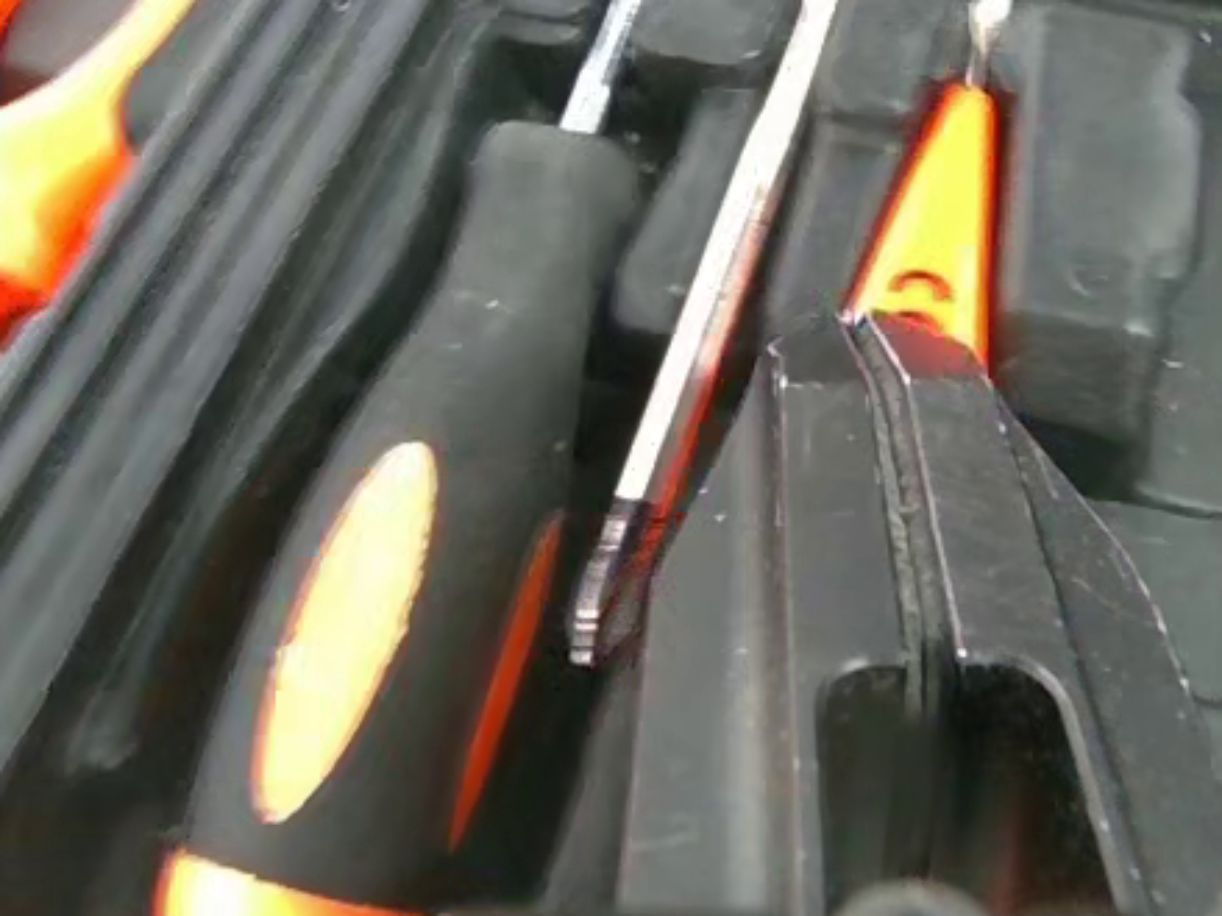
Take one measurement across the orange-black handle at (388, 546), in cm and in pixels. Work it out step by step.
True size ~ 2.3 cm
Endpoints: (296, 515), (546, 601)
Apparent size = sqrt((546 - 296)**2 + (601 - 515)**2) = 264 px
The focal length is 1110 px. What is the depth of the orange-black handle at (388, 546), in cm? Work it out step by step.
Depth = focal length * true size / apparent size = 1110 * 2.3 / 264 = 9.7 cm
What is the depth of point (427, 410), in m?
0.099
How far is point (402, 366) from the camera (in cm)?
10.3
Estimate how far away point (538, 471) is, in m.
0.101
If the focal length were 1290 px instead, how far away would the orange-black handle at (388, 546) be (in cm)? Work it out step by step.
Depth = focal length * true size / apparent size = 1290 * 2.3 / 264 = 11.2 cm
